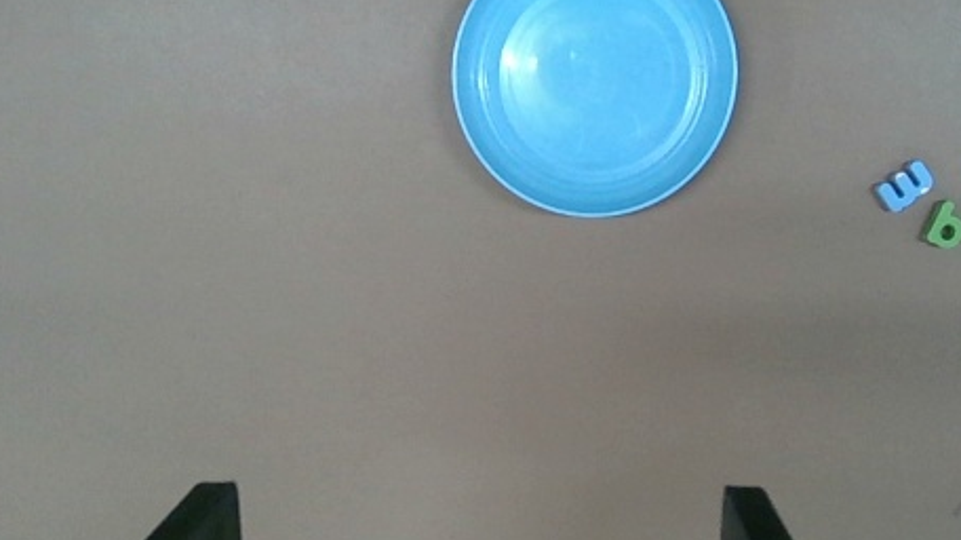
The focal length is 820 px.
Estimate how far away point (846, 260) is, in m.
0.609
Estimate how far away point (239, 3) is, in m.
0.597
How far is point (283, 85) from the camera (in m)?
0.605
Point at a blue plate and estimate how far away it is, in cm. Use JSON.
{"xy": [597, 45], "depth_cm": 58.7}
